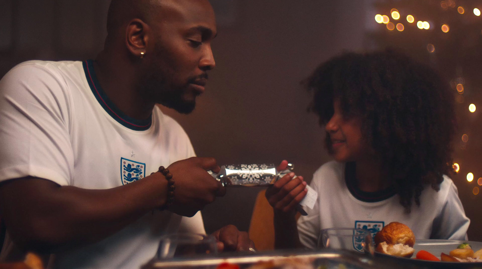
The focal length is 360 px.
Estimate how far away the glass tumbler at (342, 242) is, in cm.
62.1
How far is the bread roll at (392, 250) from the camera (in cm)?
72.2
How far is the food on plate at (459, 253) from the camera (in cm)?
70.1
